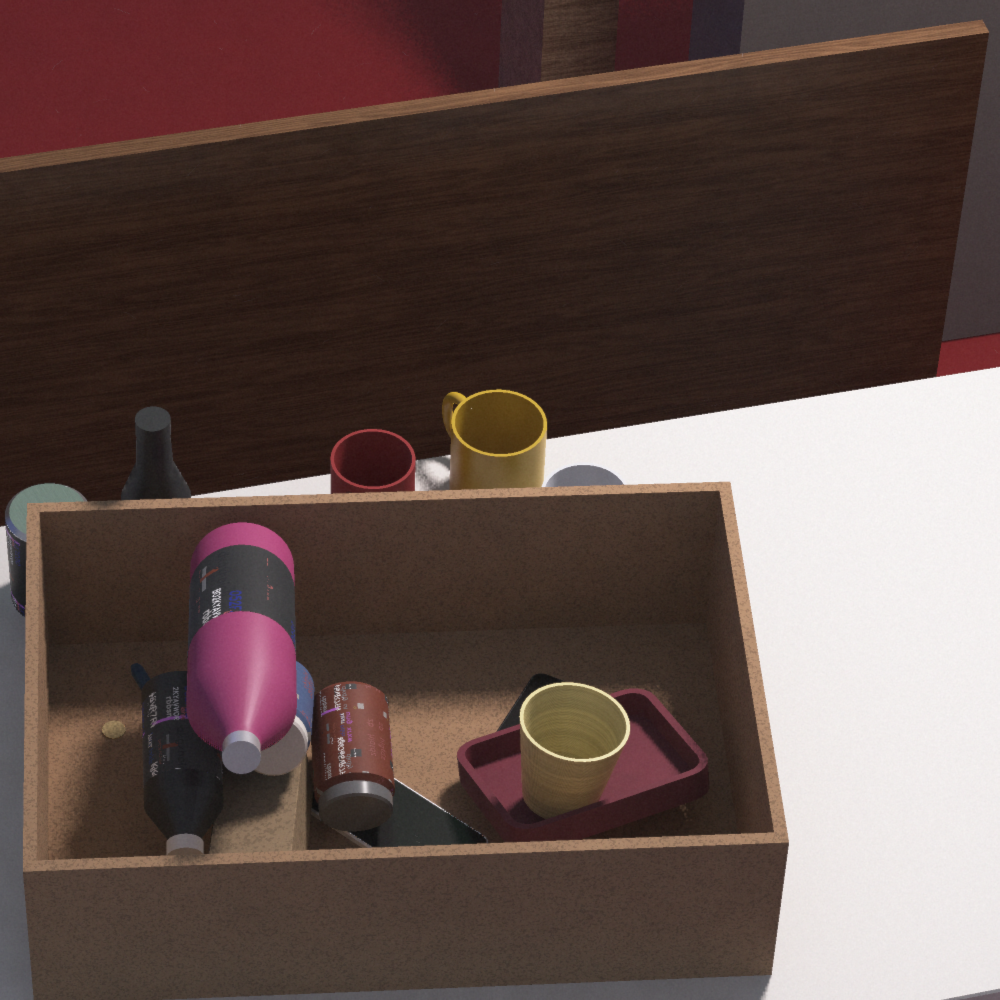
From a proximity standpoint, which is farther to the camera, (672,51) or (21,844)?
(672,51)

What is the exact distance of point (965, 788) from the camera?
338.5 cm

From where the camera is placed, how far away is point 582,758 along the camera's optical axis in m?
3.312

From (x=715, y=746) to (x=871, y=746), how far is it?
0.135 m

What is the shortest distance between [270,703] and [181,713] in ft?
0.488

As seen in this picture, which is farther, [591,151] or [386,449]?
[591,151]

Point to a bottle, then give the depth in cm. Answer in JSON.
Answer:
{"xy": [241, 643], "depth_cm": 315.3}

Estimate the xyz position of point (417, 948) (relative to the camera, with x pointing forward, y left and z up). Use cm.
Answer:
(317.7, 6.6, -36.0)

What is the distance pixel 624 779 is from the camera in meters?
3.328

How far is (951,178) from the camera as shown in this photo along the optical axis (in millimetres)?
3952

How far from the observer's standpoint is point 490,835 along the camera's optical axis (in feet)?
10.917

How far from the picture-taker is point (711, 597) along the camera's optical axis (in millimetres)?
3462

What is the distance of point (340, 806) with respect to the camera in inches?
129.03

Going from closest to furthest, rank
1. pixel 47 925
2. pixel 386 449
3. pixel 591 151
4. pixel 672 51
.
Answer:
pixel 47 925, pixel 386 449, pixel 591 151, pixel 672 51

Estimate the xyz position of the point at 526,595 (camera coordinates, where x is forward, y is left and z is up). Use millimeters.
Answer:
(3463, -23, -84)

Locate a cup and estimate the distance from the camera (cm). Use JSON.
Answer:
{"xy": [569, 746], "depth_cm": 331.1}

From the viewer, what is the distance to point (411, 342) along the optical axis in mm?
3922

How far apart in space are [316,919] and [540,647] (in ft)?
1.424

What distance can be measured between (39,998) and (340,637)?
46.6 cm
